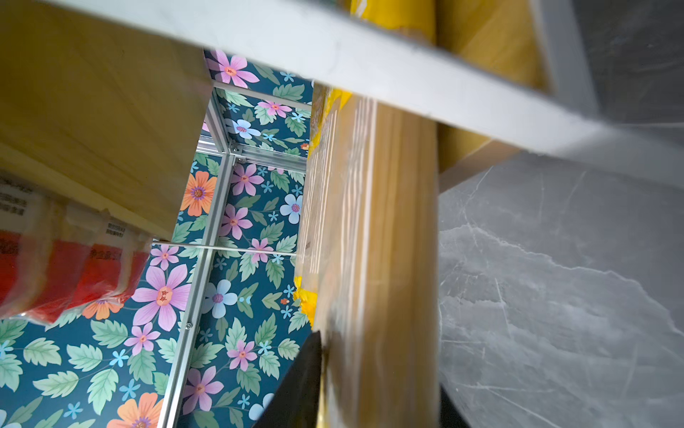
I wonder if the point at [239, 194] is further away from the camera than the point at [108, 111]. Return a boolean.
true

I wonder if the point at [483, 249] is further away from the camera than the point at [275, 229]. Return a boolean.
false

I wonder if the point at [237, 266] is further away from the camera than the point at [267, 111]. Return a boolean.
true

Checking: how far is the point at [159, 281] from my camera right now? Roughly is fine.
588mm

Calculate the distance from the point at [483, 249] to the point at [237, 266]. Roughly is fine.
620mm

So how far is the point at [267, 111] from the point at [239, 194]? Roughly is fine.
267mm

